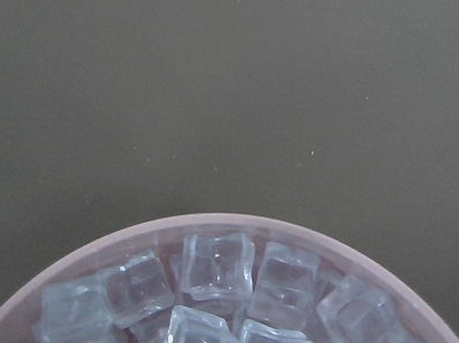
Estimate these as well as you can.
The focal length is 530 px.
For a two-finger grasp, how wide is the ice at (283, 300)? In centimetres, please. A rough figure will do.

2 cm

What's the z-distance of the ice at (283, 300) from the camera?
[A] 20 cm
[B] 11 cm

[A]

